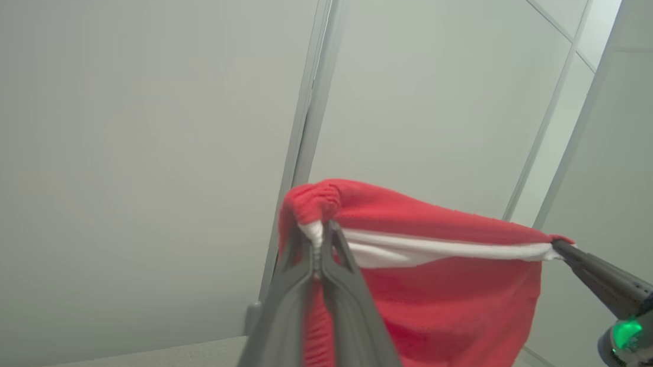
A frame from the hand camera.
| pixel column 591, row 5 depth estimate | 980 mm |
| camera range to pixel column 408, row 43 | 714 mm |
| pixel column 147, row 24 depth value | 449 mm |
